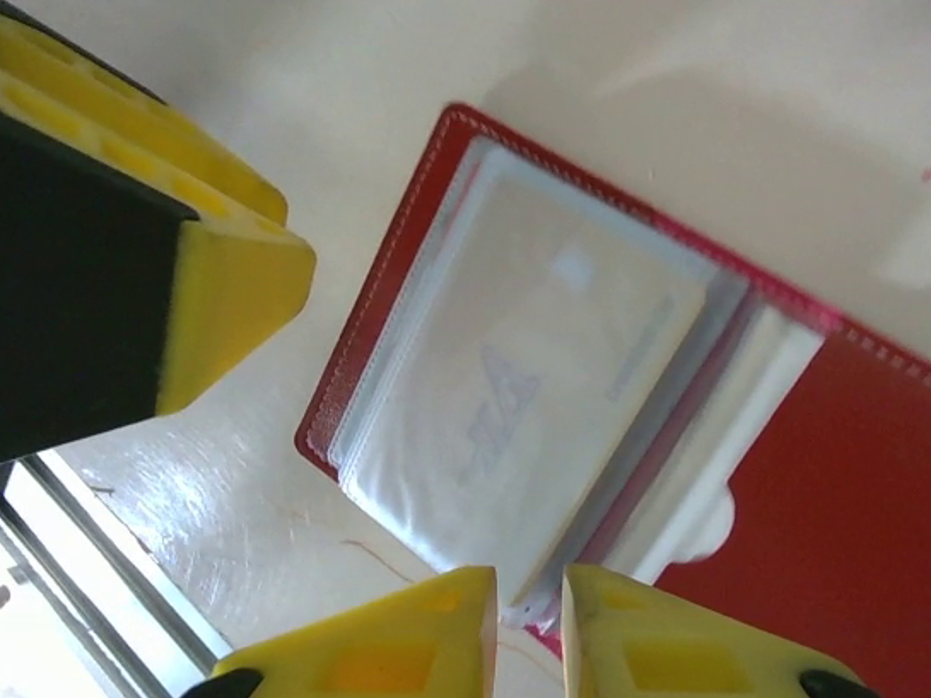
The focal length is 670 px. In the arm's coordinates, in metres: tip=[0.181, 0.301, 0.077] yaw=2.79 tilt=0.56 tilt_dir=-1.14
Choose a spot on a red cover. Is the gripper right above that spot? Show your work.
Red cover: pixel (897, 543)
Where the gripper would land: (636, 497)
Offset right in the picture ≈ 0.050 m
Offset up in the picture ≈ -0.004 m
Picture right, in the arm's axes = (cos(yaw), sin(yaw)) = (cos(2.79), sin(2.79)) = (-0.939, 0.344)
Picture up, in the arm's axes = (-sin(yaw), cos(yaw)) = (-0.344, -0.939)
Move = offset right × picture right + offset up × picture up = 0.050 × (-0.939, 0.344) + (-0.004) × (-0.344, -0.939) = (-0.046, 0.021) m
Goal = tip + move = (0.181, 0.301) + (-0.046, 0.021) = (0.135, 0.322) m
Length of the move = √((-0.046)² + 0.021²) = 0.051 m
Lined up (within 0.02 m)? 0.051 ≥ 0.02, so no
